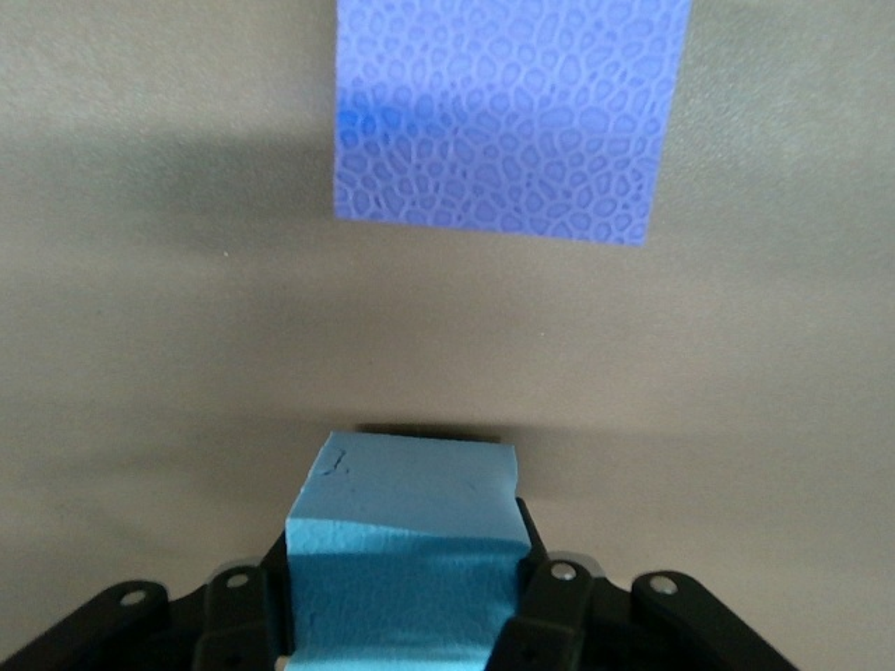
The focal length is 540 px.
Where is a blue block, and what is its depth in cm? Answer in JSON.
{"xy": [403, 552], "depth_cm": 11.9}
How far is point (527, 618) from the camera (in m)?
0.10
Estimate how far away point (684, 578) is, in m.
0.11
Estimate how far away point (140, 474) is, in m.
0.18
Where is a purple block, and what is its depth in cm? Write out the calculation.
Location: (513, 115)
Endpoints: (334, 118), (666, 123)
Span in the image = √((666 - 334)² + (123 - 118)²) = 332 px
Actual span ≈ 5.8 cm
Depth = focal length × actual span / span in the image = 540 × 5.8 / 332 = 9.4 cm
